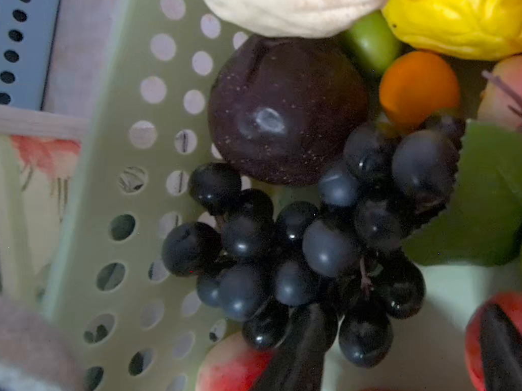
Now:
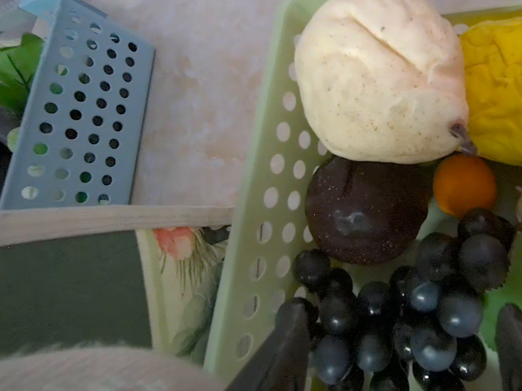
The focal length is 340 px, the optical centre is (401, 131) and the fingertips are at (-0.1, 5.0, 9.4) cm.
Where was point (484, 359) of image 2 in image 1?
[422, 293]
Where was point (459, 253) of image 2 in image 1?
[394, 154]
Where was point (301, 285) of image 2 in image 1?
[203, 207]
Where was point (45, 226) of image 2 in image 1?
out of view
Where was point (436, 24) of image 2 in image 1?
out of view
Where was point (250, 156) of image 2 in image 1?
[117, 29]
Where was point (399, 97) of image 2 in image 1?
out of view
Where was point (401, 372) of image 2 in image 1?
[327, 305]
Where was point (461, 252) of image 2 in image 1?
[396, 154]
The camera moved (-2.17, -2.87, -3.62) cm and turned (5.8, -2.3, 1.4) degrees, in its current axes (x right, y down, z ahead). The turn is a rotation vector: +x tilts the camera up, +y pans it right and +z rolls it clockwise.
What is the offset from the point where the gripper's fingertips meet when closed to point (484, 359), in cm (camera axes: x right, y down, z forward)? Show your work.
In image 1: (422, 293)
Lens distortion: small
Corrected for the turn = (422, 293) rotated by (-5.8, 2.3, -1.4) degrees = (442, 337)
Parallax in x = 442 − 484 = -42 px
Pixels from centre = 442 − 401 = 41 px
Depth = (focal length × move right − pixels from centre × move ahead) ÷ parallax = (340 × (-2.17) − 41 × (-3.62)) ÷ (-42) = (-737.8 − (-148.42)) ÷ (-42) = -589.38 ÷ (-42) = 14.0 cm
Right of the camera ≈ 3.5 cm
Down from the camera ≈ 8.8 cm
Offset = (right, down, depth) − fingertips = (3.5, 8.8, 14.0) − (-0.1, 5.0, 9.4) = (3.6, 3.8, 4.6) cm
Is that point where the fingertips would close? no
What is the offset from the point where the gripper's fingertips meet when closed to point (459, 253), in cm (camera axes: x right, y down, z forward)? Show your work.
In image 1: (394, 154)
Lens distortion: small, but non-square pixels can throw off triangulation
Depth ≈ 13.3 cm
Right of the camera ≈ 2.3 cm
Down from the camera ≈ 4.5 cm
Offset = (right, down, depth) − fingertips = (2.3, 4.5, 13.3) − (-0.1, 5.0, 9.4) = (2.4, -0.5, 3.9) cm
Is that point where the fingertips would close? no
